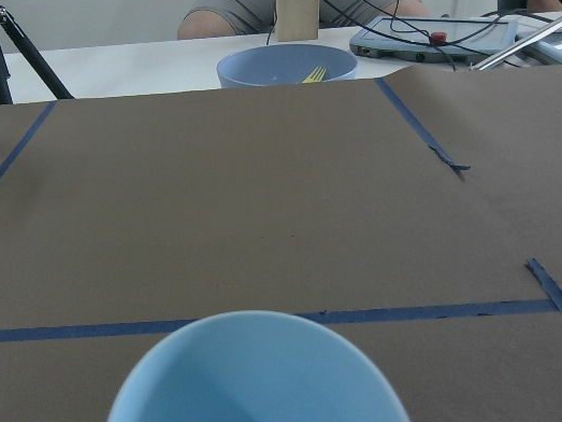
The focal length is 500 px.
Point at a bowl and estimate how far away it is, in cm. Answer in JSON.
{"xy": [286, 64], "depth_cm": 77.2}
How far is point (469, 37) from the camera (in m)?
0.959
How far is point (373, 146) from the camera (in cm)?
46.0
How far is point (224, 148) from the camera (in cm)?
48.1
